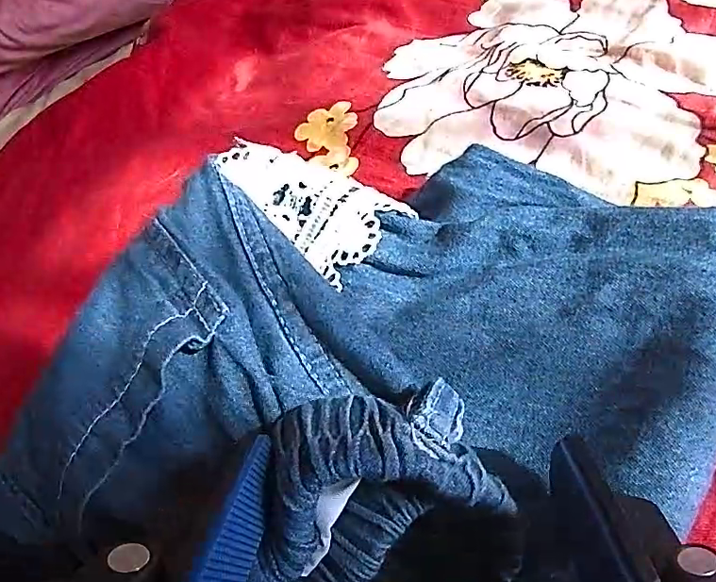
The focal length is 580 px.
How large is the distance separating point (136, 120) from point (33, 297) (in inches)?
5.27

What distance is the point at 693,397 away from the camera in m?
0.105

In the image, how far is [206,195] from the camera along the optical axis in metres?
0.173

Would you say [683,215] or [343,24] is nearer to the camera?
[683,215]

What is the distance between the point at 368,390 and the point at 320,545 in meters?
0.040

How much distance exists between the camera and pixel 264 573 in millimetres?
104

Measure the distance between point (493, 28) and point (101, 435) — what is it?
0.247 m

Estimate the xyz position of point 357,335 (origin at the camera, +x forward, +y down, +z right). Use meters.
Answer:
(0.141, 0.011, 0.000)

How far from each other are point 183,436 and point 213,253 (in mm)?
52

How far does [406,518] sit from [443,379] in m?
0.037

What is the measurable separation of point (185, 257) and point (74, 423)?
57 mm

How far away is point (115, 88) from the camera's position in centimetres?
33.6

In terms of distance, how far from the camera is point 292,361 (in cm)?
13.7

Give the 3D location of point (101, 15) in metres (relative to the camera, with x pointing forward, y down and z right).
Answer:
(0.468, -0.260, -0.249)

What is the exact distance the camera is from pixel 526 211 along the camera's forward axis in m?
0.154

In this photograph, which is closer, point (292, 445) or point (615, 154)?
point (292, 445)

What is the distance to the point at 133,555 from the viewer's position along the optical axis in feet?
0.249

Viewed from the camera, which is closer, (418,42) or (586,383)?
(586,383)

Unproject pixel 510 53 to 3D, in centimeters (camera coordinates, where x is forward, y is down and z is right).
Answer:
(24.2, -10.9, 6.8)

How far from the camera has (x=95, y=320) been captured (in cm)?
16.2

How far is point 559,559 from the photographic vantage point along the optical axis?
0.330 ft

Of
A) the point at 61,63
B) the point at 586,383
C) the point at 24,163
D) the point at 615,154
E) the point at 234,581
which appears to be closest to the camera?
the point at 234,581

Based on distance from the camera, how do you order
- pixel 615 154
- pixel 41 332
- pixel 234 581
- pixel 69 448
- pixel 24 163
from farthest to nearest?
pixel 24 163 > pixel 41 332 > pixel 615 154 > pixel 69 448 > pixel 234 581
